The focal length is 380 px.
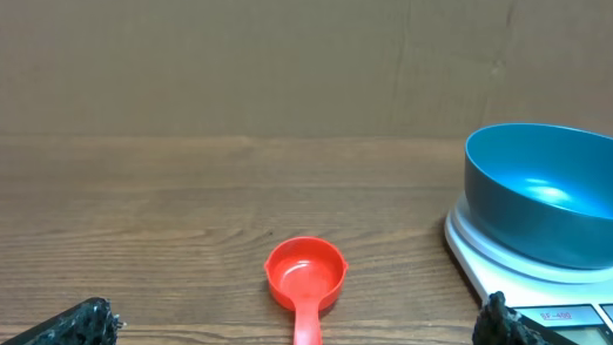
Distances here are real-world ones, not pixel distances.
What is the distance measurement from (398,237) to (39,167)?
1.567ft

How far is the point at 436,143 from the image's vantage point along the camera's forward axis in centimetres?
60.1

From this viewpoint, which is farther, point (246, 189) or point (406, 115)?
point (406, 115)

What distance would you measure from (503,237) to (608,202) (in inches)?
5.27

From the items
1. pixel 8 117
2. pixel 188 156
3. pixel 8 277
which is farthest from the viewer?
pixel 8 117

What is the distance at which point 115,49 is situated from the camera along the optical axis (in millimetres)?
547

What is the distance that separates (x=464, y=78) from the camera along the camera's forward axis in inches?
22.99

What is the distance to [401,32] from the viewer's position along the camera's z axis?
1.802 feet

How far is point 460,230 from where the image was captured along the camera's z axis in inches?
14.02

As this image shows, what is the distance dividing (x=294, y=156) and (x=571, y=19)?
439 millimetres

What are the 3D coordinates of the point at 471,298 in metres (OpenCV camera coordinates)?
(0.140, 0.107, 0.321)

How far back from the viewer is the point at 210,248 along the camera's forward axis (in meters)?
0.370

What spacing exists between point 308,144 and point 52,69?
0.394 m

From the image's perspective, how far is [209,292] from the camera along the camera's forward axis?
319mm

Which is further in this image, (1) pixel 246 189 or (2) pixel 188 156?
(2) pixel 188 156

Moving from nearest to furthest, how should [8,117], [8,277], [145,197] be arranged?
[8,277] → [145,197] → [8,117]

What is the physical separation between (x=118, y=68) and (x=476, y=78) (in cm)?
53.4

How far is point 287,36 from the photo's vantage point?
0.548 metres

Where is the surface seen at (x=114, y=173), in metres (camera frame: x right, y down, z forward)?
(-0.253, 0.001, 0.497)

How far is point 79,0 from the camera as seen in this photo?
51.6cm

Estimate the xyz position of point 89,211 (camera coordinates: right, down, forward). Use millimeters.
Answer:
(-242, 44, 419)

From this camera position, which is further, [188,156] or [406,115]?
[406,115]

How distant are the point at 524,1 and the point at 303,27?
0.307 meters
